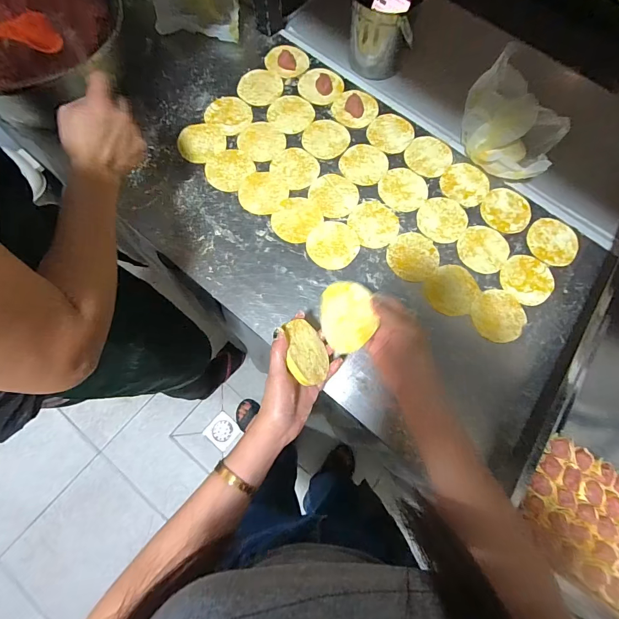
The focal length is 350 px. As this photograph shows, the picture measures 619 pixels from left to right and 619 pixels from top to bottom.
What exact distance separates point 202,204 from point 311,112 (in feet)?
0.876

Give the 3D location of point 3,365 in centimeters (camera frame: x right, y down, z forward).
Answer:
(-23.5, 4.3, 28.4)

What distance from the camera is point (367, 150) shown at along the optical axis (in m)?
0.628

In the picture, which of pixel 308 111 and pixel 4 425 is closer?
pixel 4 425

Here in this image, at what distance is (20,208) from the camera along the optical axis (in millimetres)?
394

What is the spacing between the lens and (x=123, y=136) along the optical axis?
1.439 ft

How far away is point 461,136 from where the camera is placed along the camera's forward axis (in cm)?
62.1

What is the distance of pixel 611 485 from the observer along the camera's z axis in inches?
17.53

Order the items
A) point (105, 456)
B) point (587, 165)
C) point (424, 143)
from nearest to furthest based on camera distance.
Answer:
point (424, 143) < point (587, 165) < point (105, 456)

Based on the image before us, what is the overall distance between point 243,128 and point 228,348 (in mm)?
829

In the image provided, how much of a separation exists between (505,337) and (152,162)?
64.8cm

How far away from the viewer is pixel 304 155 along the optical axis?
623 millimetres

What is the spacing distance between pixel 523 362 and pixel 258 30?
0.786 m

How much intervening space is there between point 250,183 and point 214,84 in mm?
232

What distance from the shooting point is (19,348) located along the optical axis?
0.923ft

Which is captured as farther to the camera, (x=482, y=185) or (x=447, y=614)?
(x=482, y=185)

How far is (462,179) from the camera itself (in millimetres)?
611

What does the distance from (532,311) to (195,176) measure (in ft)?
1.961

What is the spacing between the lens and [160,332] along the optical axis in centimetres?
67.7

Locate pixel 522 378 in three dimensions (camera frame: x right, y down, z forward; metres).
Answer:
(0.319, 0.102, 0.521)

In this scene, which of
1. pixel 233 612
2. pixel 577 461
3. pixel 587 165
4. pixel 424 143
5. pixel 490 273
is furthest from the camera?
pixel 587 165

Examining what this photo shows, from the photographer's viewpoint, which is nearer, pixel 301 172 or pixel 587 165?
pixel 301 172

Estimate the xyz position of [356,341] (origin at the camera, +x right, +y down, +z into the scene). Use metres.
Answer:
(0.058, 0.038, 0.435)
